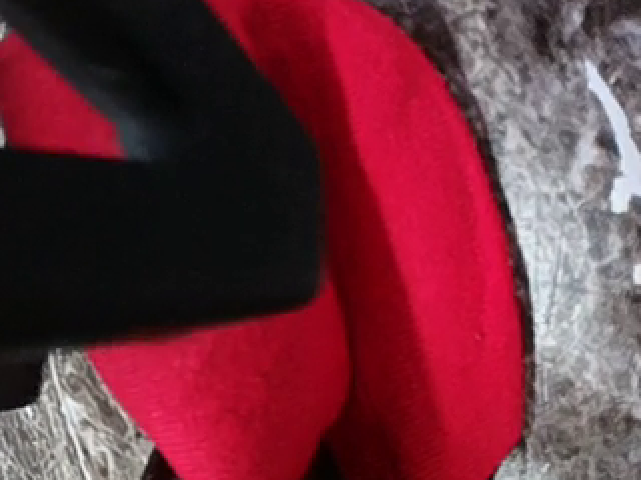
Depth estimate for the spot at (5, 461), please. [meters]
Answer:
0.164
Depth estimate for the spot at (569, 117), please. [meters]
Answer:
0.068
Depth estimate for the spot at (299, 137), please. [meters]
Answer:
0.055
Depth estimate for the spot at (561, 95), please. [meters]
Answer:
0.068
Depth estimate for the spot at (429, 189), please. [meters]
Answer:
0.072
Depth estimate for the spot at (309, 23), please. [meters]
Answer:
0.074
